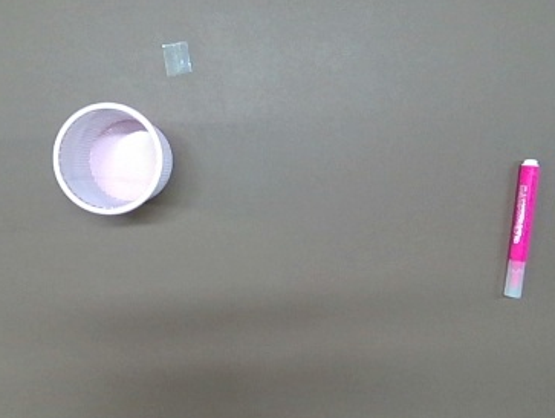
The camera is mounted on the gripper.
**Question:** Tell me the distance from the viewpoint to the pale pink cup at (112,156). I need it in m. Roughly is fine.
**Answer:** around 0.55m

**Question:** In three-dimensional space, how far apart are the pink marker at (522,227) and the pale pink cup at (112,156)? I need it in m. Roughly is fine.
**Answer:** around 0.39m

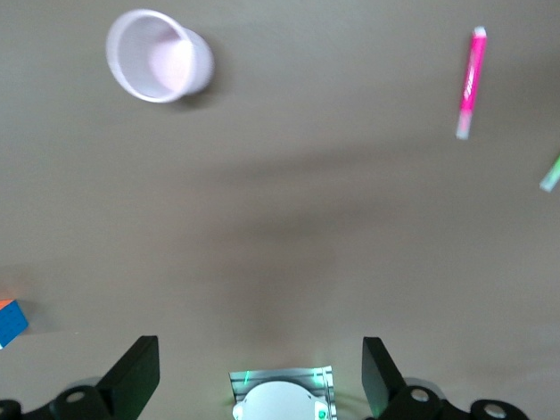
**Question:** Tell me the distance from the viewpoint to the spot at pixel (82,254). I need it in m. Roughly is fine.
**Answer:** around 0.57m

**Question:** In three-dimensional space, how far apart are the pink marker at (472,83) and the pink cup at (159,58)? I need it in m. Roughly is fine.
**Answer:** around 0.40m

